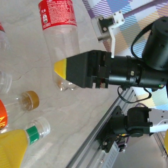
### Teleop check: in the wrist view, should I jog up or down to line up with the red label near <58, 14>, and how far?
It's 0.077 meters up.

### is the green-banded bottle near <37, 131> on the gripper's right side
Yes or no?
No.

### With respect to the gripper, is the red label near <58, 14> located on the left or on the right?
Hmm, left.

### Estimate how much forward motion is left before the fingertips draw even with the red label near <58, 14>.
Roughly 0.188 meters ahead of the tips.

